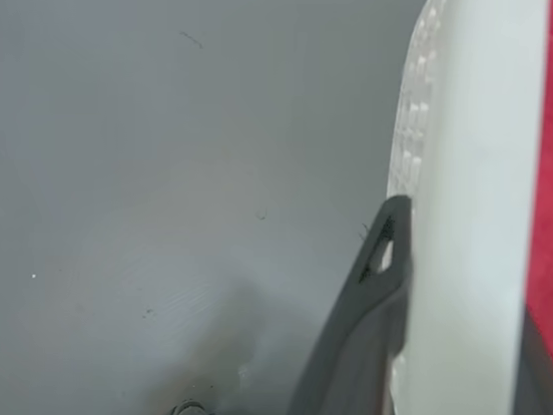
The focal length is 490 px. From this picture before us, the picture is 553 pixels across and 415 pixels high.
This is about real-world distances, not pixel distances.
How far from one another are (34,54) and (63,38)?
0.043ft

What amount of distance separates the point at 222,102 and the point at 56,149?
0.068 meters

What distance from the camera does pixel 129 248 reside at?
9.52 inches

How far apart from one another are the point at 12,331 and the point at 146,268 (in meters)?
0.068

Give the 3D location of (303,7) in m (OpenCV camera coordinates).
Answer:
(0.011, -0.087, 0.213)

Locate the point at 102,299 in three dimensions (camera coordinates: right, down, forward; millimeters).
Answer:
(-76, 41, 252)

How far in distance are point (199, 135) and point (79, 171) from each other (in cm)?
5.0

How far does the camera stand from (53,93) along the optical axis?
8.75 inches

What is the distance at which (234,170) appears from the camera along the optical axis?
23.4 cm

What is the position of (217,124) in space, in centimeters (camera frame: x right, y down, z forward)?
(-2.4, -3.6, 22.6)

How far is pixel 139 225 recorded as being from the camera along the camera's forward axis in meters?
0.238

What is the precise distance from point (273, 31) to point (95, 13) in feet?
0.227

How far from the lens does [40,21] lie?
8.60 inches

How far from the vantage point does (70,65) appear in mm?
220

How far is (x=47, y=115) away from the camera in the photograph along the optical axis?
224mm

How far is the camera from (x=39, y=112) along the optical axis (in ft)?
0.736

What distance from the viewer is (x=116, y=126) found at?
22.4 centimetres
